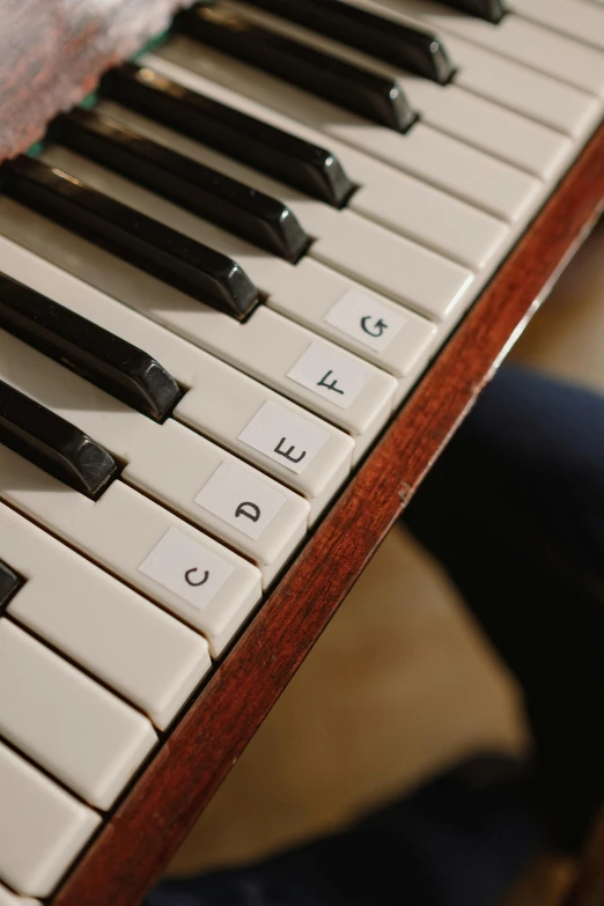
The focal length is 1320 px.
Q1. Tell me how long the black piano key located at column 185, row 182 is, end to end.
A1. I'd put the black piano key located at column 185, row 182 at 8.7cm.

Q2. How far off is the black piano key located at column 185, row 182 from whoever took this picture?
A2. The camera is 41.4cm from the black piano key located at column 185, row 182.

Q3. How much jaw opening does the white key sticker label located at column 186, row 568 require?
A3. I'd estimate 1.5cm.

